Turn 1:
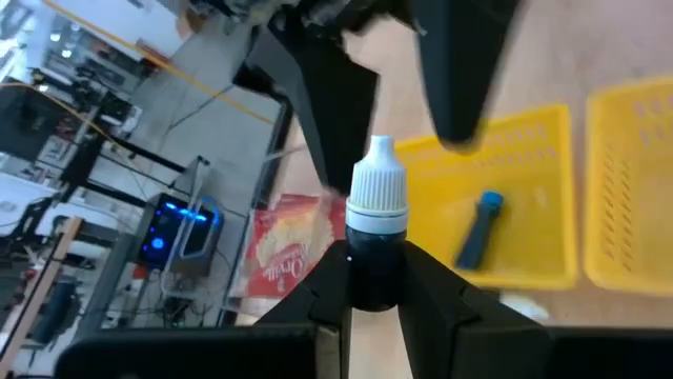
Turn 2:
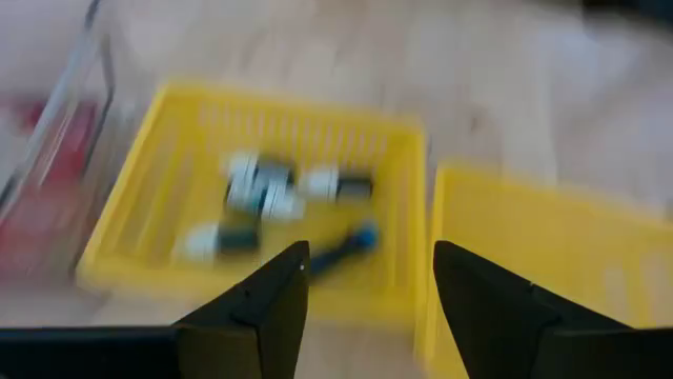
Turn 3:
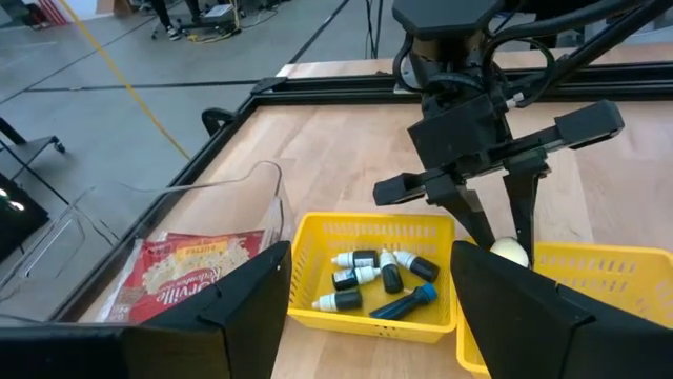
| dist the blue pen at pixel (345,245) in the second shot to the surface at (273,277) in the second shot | 5.1 inches |
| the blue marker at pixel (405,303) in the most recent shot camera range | 12.3 inches |
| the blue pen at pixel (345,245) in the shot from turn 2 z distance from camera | 8.1 inches |
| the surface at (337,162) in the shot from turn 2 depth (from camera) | 8.9 inches |
